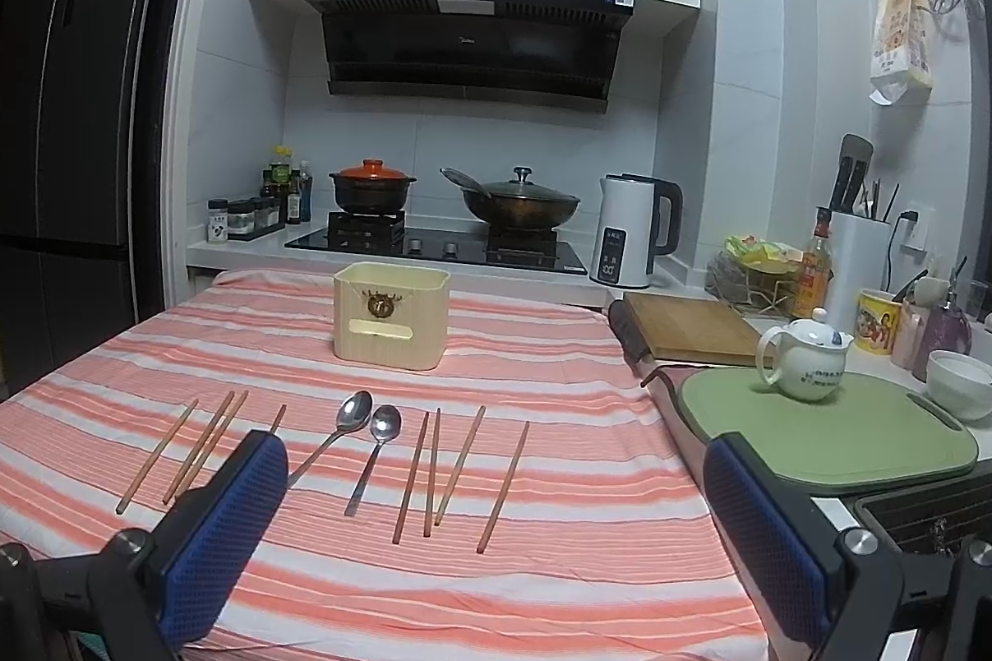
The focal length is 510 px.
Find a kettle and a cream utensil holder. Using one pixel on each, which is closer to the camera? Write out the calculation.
Kettle: pixel (627, 243), depth ~ 106.2 cm
Cream utensil holder: pixel (389, 310), depth ~ 70.6 cm
Compare the depths: 70.6 < 106.2
Answer: cream utensil holder
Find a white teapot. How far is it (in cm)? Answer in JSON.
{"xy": [810, 351], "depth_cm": 50.8}
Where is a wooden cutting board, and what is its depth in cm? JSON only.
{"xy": [682, 329], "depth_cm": 76.6}
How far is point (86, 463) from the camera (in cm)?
37.3
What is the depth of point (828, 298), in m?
0.84
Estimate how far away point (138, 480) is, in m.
0.37
